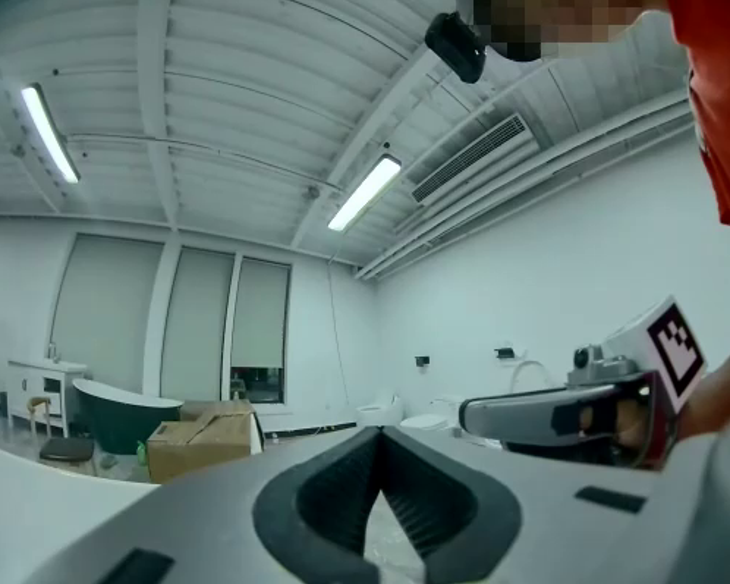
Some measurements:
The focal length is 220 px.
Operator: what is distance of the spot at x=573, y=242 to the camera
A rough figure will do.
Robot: 153 centimetres from the camera.
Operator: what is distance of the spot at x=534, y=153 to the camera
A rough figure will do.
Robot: 158 centimetres from the camera.
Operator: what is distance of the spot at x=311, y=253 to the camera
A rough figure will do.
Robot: 331 centimetres from the camera.
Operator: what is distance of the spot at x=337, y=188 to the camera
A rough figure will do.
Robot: 212 centimetres from the camera.
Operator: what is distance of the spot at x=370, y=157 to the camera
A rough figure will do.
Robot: 201 centimetres from the camera.
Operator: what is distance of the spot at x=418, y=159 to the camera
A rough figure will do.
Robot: 194 centimetres from the camera.
